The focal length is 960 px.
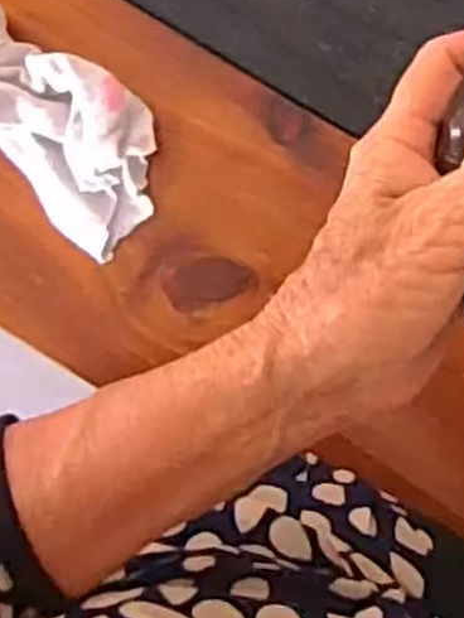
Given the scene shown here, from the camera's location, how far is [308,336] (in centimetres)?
27.7

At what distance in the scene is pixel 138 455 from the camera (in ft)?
0.977

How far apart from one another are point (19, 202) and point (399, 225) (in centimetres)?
29.6

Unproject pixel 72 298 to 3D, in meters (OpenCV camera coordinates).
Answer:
(-0.086, -0.007, 0.522)

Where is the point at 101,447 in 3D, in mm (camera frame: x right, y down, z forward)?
(-39, 41, 299)

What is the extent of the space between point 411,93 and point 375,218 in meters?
0.047

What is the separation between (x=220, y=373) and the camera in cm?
28.7

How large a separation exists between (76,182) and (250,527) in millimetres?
205

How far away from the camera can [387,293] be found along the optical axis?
0.267 m

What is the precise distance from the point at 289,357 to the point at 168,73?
28.4 cm

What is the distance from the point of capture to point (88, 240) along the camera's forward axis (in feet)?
1.707

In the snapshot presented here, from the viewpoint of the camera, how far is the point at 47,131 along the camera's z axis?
0.503m

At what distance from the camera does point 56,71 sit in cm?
48.8

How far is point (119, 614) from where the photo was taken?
1.026 feet

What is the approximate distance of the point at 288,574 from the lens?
14.56 inches

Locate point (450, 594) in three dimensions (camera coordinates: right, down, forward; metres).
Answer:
(0.091, 0.117, 0.414)

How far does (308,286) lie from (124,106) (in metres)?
0.248
